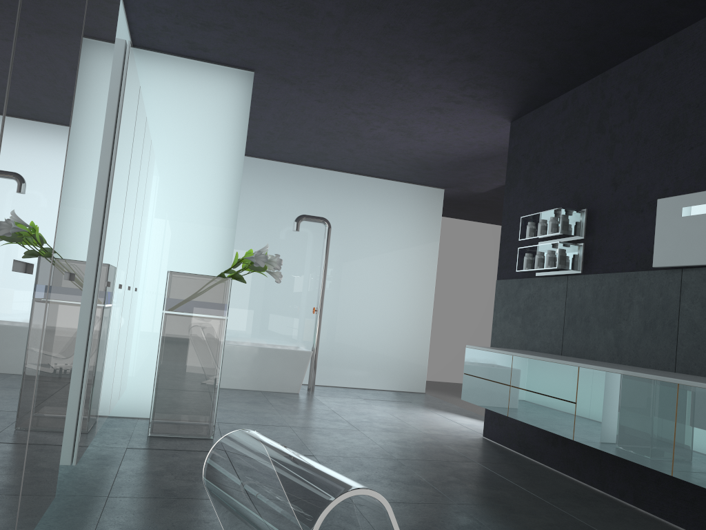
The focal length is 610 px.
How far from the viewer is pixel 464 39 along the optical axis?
5417mm

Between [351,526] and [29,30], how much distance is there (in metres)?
1.47

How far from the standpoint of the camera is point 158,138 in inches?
250

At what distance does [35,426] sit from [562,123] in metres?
5.78

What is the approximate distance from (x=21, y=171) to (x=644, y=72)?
205 inches

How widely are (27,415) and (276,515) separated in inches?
38.7

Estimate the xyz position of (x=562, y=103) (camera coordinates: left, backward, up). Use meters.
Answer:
(-2.19, -6.41, 1.83)

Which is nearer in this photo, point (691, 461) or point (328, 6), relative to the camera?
point (691, 461)

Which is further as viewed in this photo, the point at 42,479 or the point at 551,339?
the point at 551,339

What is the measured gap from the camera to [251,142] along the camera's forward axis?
376 inches

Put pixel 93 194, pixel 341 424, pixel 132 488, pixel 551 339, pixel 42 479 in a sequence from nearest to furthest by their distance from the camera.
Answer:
pixel 42 479
pixel 93 194
pixel 132 488
pixel 551 339
pixel 341 424

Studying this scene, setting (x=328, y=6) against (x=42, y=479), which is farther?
(x=328, y=6)

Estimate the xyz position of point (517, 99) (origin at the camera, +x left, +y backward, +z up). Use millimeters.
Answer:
(-1792, -6660, 1952)

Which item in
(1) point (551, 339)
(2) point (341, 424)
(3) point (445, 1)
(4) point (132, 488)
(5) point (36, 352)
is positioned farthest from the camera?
(2) point (341, 424)

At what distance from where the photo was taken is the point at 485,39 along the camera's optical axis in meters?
5.38

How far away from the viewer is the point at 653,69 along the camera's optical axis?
5.14m

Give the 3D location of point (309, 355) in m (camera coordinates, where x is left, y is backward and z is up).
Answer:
(0.67, -9.37, -1.18)

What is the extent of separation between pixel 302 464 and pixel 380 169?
9.19 m

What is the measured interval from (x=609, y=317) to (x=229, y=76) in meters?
4.52

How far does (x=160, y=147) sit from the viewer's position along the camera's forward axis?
20.8 ft

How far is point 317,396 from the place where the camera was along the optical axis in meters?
9.24

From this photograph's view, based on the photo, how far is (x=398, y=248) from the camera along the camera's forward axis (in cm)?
1107

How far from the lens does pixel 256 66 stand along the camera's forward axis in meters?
6.51
